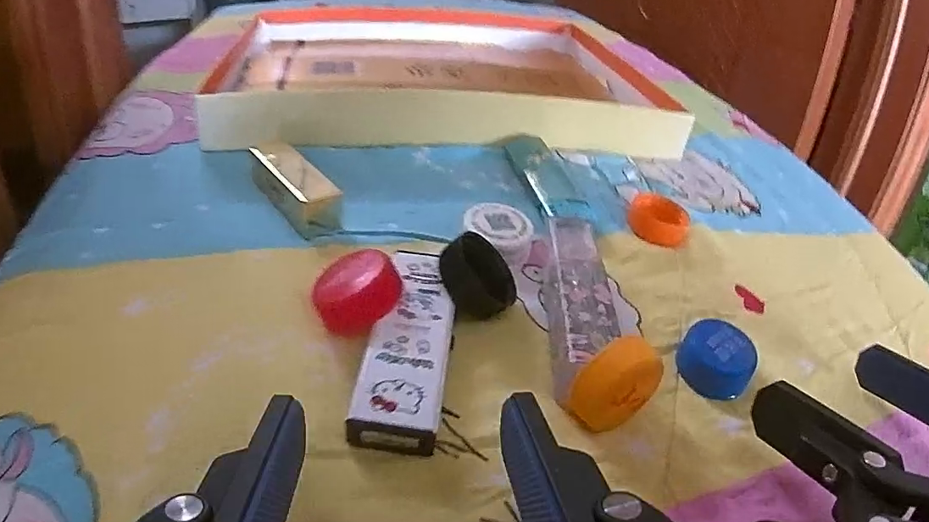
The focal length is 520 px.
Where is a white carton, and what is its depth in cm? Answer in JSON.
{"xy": [402, 363], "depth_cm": 14.9}
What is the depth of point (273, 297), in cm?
18.2
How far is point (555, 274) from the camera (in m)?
0.178
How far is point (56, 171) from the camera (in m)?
0.295
